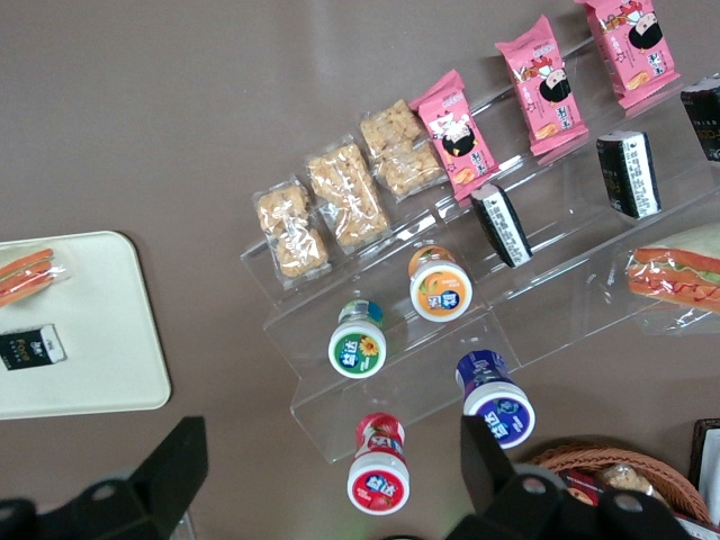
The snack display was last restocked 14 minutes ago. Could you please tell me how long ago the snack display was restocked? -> It was restocked 14 minutes ago.
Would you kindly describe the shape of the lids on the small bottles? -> Round
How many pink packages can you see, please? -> There are three pink packages.
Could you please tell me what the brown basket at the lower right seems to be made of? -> Woven wicker
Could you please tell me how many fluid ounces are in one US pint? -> 16 fluid ounces
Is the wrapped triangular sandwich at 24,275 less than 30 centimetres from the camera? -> no
